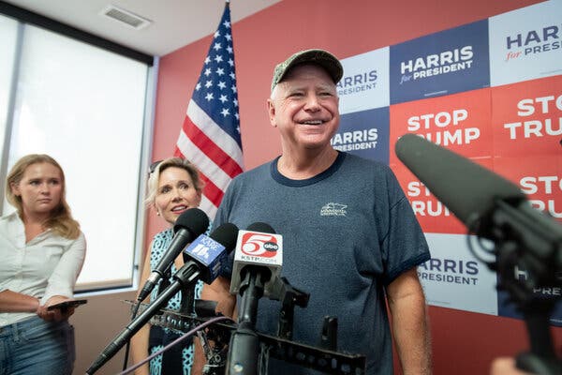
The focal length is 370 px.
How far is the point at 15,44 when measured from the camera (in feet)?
10.2

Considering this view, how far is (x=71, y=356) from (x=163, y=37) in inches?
112

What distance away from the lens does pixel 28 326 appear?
5.63 feet

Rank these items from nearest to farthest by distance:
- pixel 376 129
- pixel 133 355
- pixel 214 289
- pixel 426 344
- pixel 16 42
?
1. pixel 426 344
2. pixel 214 289
3. pixel 133 355
4. pixel 376 129
5. pixel 16 42

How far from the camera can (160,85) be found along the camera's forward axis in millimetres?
3932

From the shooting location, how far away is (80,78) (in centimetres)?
348

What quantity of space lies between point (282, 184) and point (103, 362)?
27.5 inches

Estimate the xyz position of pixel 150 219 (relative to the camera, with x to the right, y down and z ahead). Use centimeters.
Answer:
(-136, 34, 381)

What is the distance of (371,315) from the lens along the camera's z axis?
39.4 inches

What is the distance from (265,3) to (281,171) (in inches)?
85.7

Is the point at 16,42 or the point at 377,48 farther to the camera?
the point at 16,42

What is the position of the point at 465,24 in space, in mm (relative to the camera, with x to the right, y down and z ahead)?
(941, -827, 1858)

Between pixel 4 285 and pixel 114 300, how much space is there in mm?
1715

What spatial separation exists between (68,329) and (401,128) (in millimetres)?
2044

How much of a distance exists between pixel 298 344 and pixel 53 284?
5.36 ft

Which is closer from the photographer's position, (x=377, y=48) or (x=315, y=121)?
(x=315, y=121)

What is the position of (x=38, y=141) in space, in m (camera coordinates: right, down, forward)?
(-2.12, -0.41, 3.20)

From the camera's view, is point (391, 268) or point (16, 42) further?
point (16, 42)

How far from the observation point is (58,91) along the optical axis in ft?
10.9

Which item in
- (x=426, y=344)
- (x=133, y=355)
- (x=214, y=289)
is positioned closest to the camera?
(x=426, y=344)

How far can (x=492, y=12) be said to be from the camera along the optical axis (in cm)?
178

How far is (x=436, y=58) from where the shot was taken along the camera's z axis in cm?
193

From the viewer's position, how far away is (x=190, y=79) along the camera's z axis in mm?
3580
